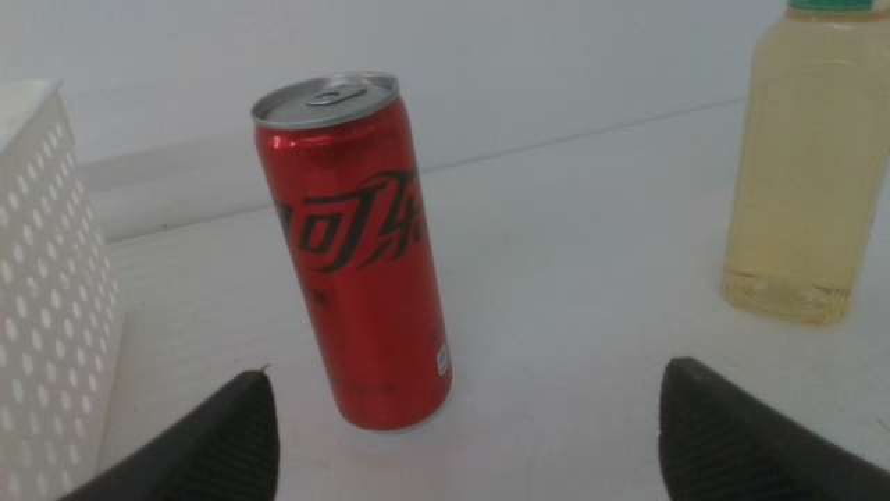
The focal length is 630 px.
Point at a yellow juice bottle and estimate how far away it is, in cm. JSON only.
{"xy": [811, 159], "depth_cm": 27.2}
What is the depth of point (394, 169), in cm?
20.9
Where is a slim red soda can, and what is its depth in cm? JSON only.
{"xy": [356, 251], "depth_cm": 21.9}
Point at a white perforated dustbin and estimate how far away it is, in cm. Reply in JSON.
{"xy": [50, 320], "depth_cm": 26.7}
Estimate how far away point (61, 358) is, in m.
0.272
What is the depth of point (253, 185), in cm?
50.6
